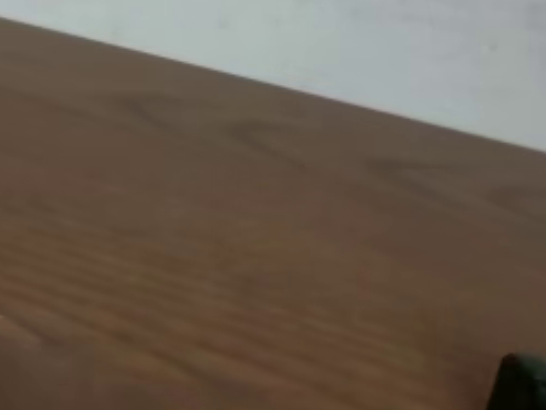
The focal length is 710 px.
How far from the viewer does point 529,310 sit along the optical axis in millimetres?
465

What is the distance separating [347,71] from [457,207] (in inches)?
6.03

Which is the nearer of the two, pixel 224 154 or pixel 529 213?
pixel 224 154

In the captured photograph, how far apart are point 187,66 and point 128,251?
260 millimetres

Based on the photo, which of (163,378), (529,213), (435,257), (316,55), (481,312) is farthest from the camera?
(316,55)

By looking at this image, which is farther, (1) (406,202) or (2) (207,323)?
(1) (406,202)

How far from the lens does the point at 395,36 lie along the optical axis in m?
0.605

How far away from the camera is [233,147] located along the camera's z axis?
51.4cm

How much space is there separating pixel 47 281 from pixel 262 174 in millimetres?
192

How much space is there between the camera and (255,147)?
52.3cm

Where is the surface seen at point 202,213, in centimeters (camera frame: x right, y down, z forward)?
(-4.4, 0.5, 43.7)

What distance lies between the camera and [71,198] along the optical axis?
16.01 inches

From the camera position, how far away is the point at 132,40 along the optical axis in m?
0.595

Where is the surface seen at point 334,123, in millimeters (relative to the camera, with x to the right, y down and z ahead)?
(47, -67, 597)

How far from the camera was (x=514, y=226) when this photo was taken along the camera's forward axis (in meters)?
0.544

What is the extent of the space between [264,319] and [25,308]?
12.3cm

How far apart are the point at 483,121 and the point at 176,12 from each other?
0.919 feet

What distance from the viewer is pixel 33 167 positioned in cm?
41.9

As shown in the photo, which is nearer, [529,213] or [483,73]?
[529,213]

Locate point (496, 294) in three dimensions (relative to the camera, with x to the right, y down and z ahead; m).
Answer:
(0.131, 0.053, 0.467)

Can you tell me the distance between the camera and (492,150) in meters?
0.641

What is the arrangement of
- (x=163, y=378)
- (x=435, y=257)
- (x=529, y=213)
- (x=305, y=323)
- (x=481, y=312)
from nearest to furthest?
(x=163, y=378)
(x=305, y=323)
(x=481, y=312)
(x=435, y=257)
(x=529, y=213)

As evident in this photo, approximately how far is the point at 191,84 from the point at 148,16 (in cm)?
7.1
